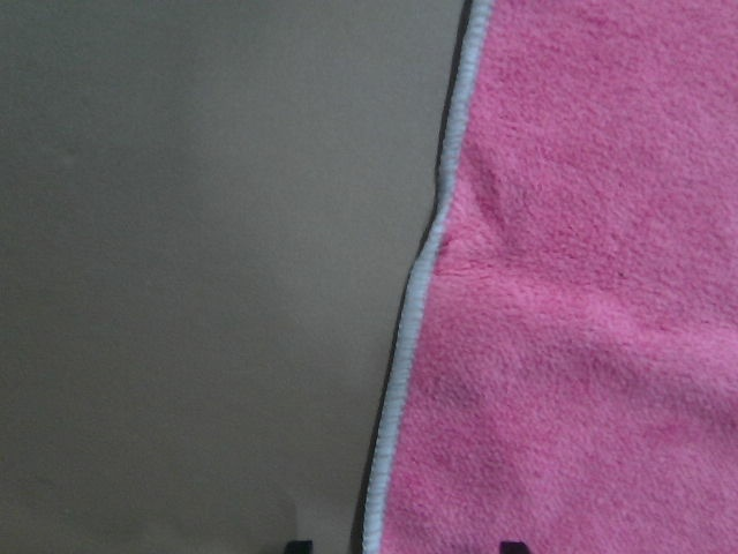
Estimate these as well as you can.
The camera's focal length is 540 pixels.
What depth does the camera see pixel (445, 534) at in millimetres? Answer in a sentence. The range from the camera to pixel (445, 534) is 159 mm.
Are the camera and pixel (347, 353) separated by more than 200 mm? No
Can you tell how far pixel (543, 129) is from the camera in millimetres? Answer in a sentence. Pixel (543, 129) lies at roughly 170 mm from the camera.
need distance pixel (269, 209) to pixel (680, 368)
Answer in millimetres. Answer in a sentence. The distance from pixel (269, 209) to pixel (680, 368) is 136 mm.
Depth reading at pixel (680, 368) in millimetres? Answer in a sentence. The distance from the camera to pixel (680, 368) comes out to 165 mm.
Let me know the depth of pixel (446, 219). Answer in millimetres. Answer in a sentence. Along the camera's viewing axis, pixel (446, 219) is 166 mm out.
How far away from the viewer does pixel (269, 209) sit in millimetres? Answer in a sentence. The scene depth at pixel (269, 209) is 163 mm.
